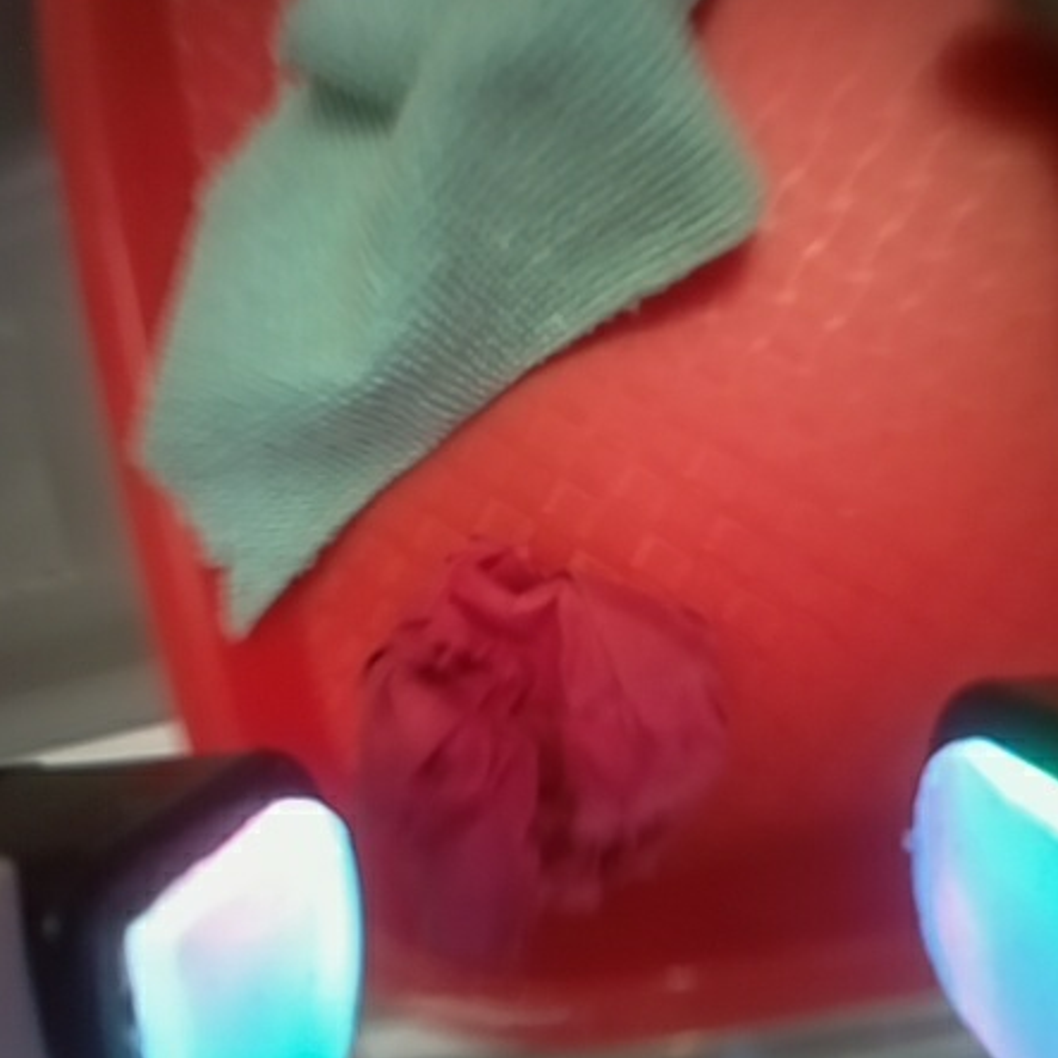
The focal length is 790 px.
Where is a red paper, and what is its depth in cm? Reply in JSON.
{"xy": [545, 712], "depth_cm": 9.5}
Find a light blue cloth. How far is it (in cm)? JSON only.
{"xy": [497, 156], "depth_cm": 9.7}
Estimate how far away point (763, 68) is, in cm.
11.8
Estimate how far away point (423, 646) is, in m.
0.100
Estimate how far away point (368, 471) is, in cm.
12.4
